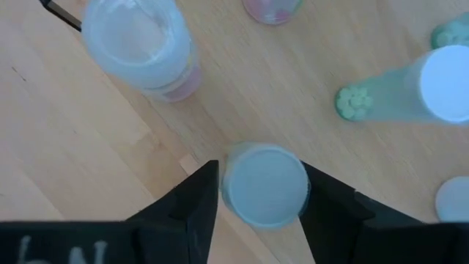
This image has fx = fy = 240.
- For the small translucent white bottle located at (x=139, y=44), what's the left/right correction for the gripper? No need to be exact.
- That's 40 mm to the left.
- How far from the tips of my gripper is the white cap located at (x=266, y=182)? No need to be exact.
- 35 mm, roughly.
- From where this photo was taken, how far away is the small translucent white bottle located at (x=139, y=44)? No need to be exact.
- 74 mm, roughly.
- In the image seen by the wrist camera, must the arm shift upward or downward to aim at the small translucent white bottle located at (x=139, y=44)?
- Go up.
